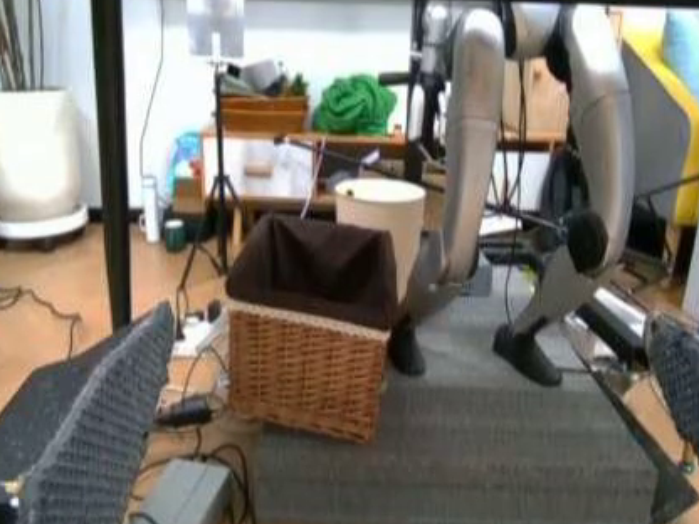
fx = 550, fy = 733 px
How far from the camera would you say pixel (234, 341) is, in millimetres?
1015 mm
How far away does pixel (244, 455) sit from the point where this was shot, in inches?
47.1 in
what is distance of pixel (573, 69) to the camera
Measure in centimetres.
110.1 cm
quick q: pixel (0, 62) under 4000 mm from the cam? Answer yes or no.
yes
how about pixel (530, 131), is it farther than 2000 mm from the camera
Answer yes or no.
yes
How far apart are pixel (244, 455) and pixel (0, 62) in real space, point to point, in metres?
1.870 m
